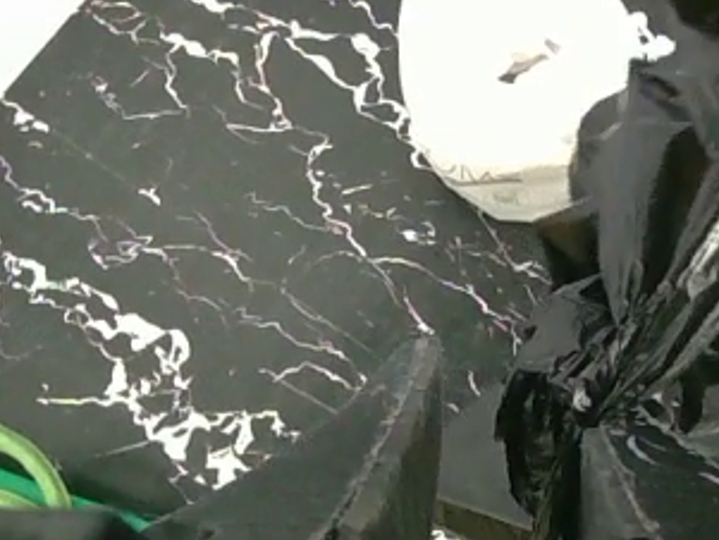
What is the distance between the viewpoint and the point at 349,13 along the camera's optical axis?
60.2 centimetres

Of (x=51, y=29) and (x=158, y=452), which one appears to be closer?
(x=158, y=452)

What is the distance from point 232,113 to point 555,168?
0.228 meters

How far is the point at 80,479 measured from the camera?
552 millimetres

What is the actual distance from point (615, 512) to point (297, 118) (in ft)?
1.689

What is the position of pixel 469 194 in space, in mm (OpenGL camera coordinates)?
(61, 42, -511)

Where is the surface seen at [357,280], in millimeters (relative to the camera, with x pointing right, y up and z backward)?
(0, -6, -549)

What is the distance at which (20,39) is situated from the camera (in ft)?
2.068

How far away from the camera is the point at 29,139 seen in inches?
24.62

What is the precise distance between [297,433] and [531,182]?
190 mm

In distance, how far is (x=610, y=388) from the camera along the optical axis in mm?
117

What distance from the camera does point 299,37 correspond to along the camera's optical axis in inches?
23.82

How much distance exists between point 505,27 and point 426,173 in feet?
0.383

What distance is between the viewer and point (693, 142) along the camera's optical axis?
5.03 inches

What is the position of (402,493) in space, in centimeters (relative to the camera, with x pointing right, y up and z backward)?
(0.6, -2.8, -11.8)

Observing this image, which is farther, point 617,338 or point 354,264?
point 354,264

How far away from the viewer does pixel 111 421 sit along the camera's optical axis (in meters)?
0.558

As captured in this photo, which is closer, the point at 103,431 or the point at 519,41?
the point at 519,41

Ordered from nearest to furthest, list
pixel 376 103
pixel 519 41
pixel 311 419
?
1. pixel 519 41
2. pixel 311 419
3. pixel 376 103

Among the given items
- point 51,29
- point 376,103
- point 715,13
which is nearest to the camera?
point 715,13

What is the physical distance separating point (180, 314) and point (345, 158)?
0.436 feet

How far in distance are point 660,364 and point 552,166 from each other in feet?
1.118

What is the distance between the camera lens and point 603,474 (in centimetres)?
10.1
